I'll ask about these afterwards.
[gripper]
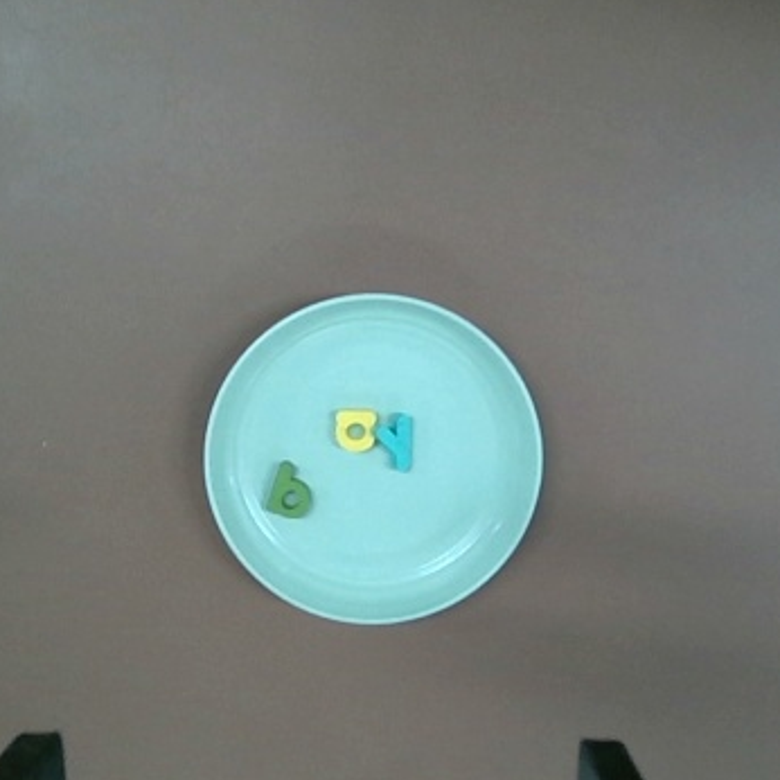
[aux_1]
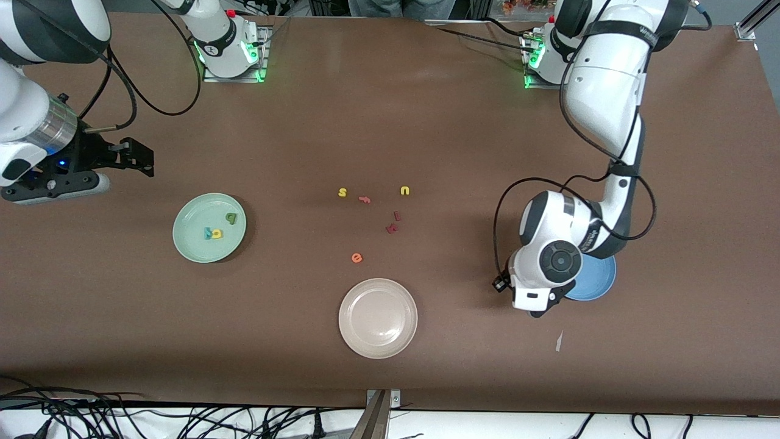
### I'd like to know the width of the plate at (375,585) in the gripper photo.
19.8 cm

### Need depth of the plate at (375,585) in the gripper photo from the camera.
54.3 cm

